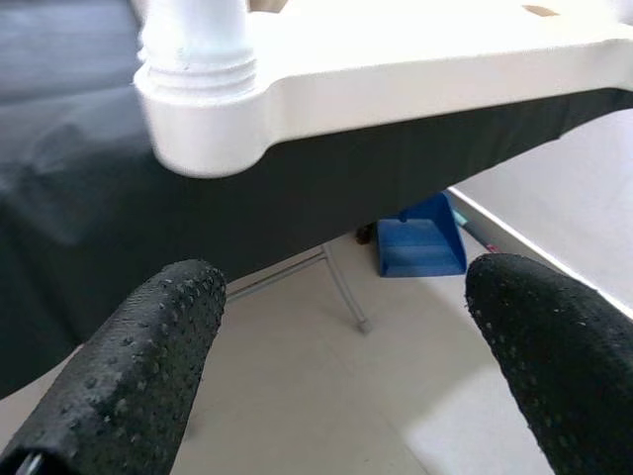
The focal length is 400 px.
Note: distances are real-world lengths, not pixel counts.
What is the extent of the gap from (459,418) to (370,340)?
0.807ft

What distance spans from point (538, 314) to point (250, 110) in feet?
0.504

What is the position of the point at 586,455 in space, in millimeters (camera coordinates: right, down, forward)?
(42, 34, 64)

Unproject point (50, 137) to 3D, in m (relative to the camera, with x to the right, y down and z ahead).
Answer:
(-0.151, -0.056, 0.227)

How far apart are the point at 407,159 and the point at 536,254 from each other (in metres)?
0.927

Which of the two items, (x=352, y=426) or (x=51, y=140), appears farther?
(x=352, y=426)

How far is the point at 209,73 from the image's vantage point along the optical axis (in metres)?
0.168

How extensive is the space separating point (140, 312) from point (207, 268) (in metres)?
0.023

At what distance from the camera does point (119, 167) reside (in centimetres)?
22.1

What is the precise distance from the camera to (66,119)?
243mm

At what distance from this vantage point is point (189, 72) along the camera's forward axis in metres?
0.167

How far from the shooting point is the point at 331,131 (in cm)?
24.5

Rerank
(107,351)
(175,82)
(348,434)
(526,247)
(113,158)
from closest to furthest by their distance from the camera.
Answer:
(107,351) → (175,82) → (113,158) → (348,434) → (526,247)

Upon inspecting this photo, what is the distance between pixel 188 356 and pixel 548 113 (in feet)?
1.370

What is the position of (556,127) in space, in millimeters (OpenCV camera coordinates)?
(240, -111, 408)

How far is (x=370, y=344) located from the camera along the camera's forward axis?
948mm

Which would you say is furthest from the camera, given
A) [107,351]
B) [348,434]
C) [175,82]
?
[348,434]

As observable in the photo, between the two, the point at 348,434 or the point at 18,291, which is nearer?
the point at 18,291

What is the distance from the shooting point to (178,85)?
0.172 meters

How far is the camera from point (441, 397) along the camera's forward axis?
0.880m

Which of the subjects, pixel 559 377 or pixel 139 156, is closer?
pixel 559 377

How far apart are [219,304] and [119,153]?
0.539 ft

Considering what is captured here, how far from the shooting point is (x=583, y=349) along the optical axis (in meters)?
0.065
